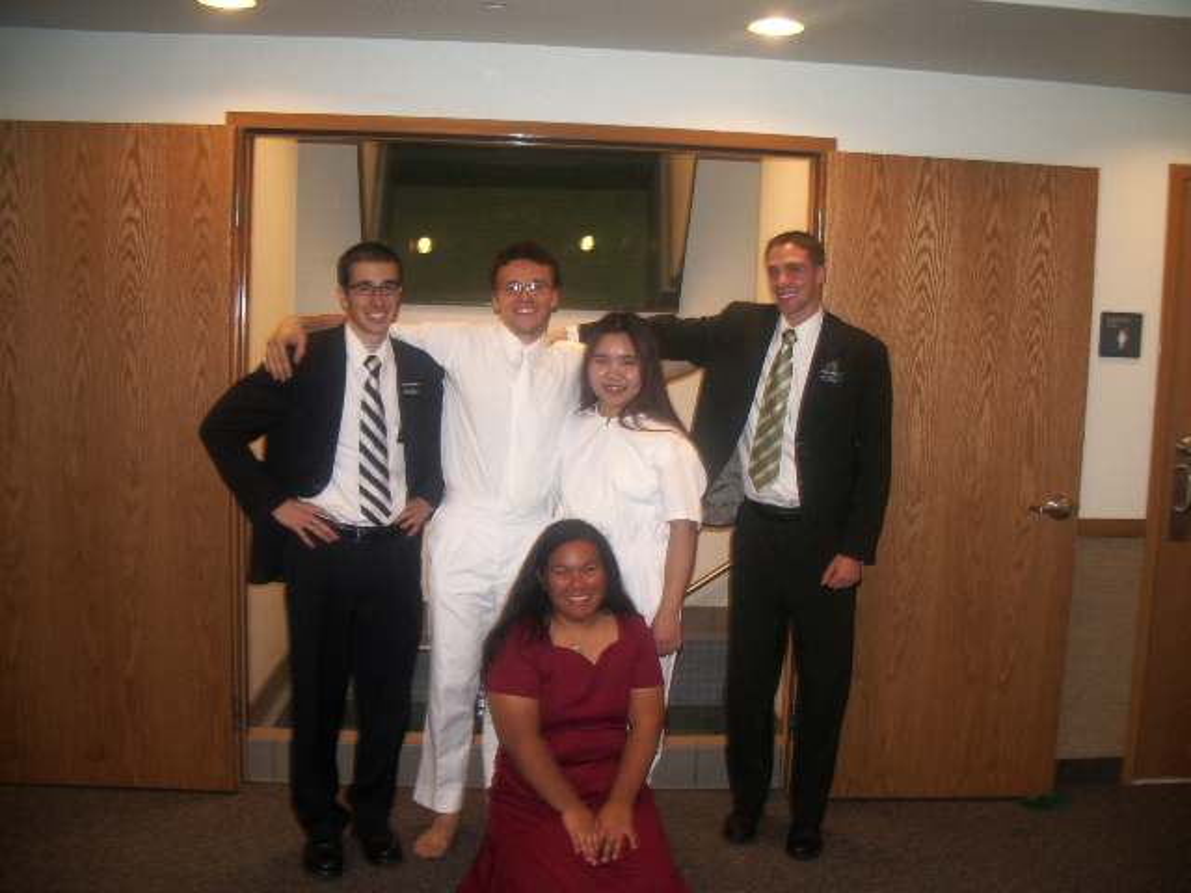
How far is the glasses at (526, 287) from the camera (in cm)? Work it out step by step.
Edge pixels: (501, 289), (551, 287)
Physical span ~ 14.0 cm
Span in the image = sqrt((551 - 501)**2 + (289 - 287)**2) = 50 px
Focal length ~ 1200 px
Distance from the camera = focal length * physical span / span in the image = 1200 * 14.0 / 50 = 336.0 cm
